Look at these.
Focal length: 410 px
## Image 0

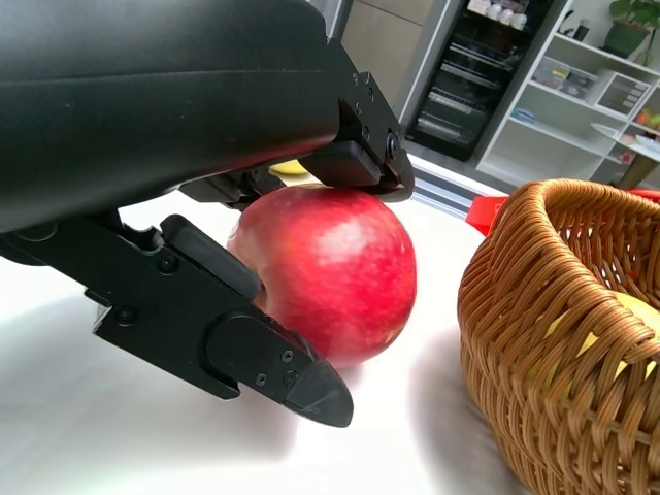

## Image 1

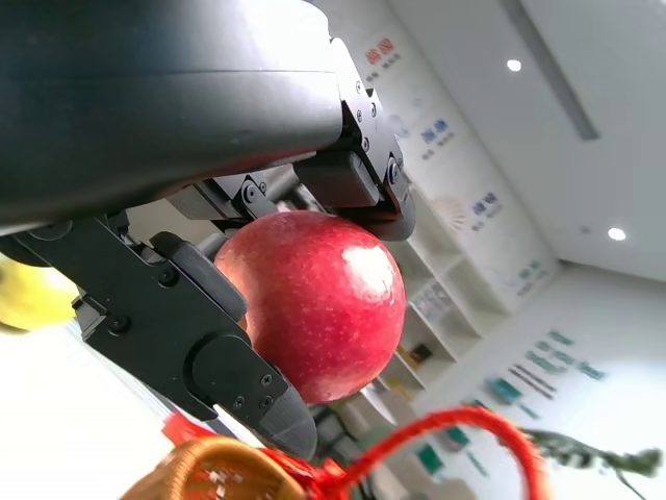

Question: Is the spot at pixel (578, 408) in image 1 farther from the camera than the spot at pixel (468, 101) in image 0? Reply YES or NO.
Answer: NO

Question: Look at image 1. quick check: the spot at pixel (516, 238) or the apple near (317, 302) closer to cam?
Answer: the apple near (317, 302)

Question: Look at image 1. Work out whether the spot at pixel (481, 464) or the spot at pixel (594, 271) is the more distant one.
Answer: the spot at pixel (594, 271)

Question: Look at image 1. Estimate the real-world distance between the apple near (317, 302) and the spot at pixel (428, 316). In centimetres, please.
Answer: around 403 centimeters

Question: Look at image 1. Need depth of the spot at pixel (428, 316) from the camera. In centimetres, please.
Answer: around 400 centimeters

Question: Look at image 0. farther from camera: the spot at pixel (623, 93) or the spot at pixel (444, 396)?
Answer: the spot at pixel (623, 93)

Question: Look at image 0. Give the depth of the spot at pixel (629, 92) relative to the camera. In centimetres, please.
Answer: around 313 centimeters

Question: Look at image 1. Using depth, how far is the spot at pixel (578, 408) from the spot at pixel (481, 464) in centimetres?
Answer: around 76 centimeters

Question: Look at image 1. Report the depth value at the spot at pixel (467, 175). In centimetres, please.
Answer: around 363 centimeters

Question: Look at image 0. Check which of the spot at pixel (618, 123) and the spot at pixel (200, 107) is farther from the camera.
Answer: the spot at pixel (618, 123)

